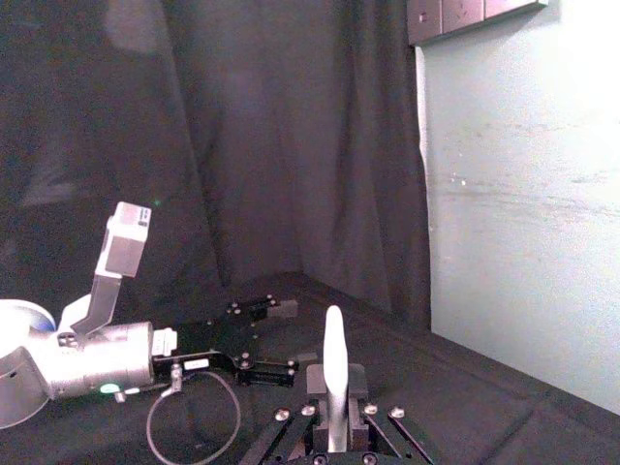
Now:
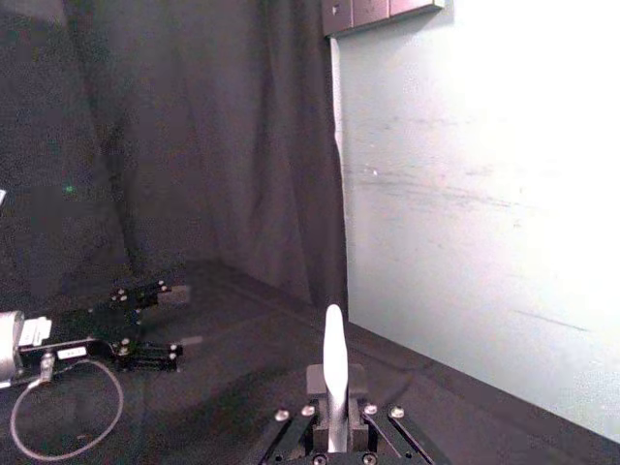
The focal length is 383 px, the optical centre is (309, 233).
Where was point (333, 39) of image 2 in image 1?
[418, 47]
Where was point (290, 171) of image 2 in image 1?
[373, 183]
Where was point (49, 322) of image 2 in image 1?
[175, 333]
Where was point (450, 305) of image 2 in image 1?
[551, 324]
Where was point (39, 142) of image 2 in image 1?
[144, 161]
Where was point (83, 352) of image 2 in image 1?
[206, 363]
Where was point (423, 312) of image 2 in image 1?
[518, 330]
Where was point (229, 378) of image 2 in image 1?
hidden
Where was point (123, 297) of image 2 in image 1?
[237, 311]
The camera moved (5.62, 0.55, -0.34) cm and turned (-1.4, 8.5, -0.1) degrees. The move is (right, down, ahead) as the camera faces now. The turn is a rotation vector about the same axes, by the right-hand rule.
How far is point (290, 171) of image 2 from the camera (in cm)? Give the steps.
Match in image 1: (373, 183)
Lens distortion: small
Corrected for the turn = (373, 183) rotated by (1.4, -8.5, 0.1) degrees = (316, 174)
Disparity in x = 316 - 290 = 26 px
Pixels from centre = 316 - 309 = 7 px
Depth = (focal length · move right - pixels from centre · move ahead) / disparity = (383 · 5.62 - 7 · (-0.34)) / 26 = (2152.46 - (-2.38)) / 26 = 2154.84 / 26 = 82.9 cm
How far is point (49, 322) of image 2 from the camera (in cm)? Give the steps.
Match in image 1: (175, 333)
Lens distortion: small
Corrected for the turn = (175, 333) rotated by (1.4, -8.5, 0.1) degrees = (108, 329)
Disparity in x = 108 - 49 = 59 px
Pixels from centre = 108 - 309 = -201 px
Depth = (focal length · move right - pixels from centre · move ahead) / disparity = (383 · 5.62 - (-201) · (-0.34)) / 59 = (2152.46 - 68.34) / 59 = 2084.12 / 59 = 35.3 cm
